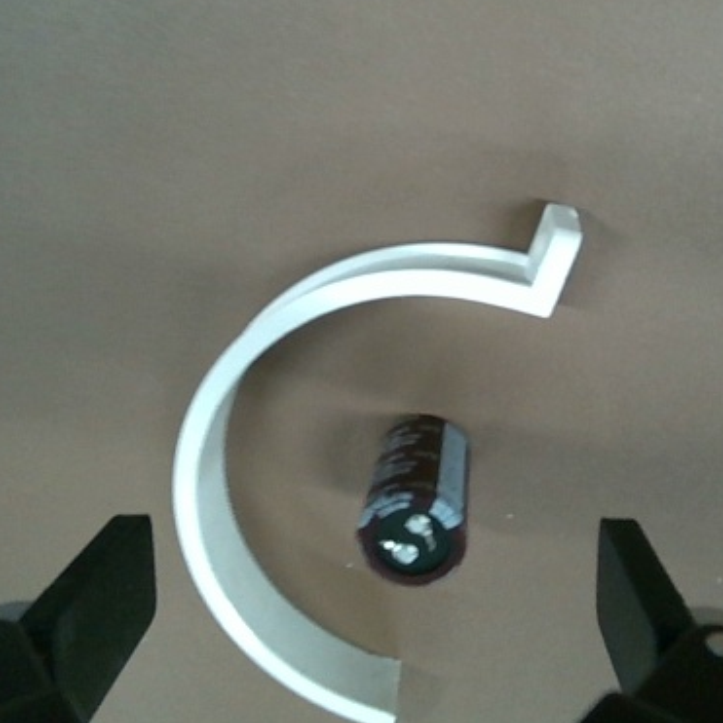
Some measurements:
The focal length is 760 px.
Query: The capacitor length? A rough figure will do.
Result: Approximately 51mm.
Query: How much is the width of the capacitor? A rough figure will do.
Result: Approximately 27mm.
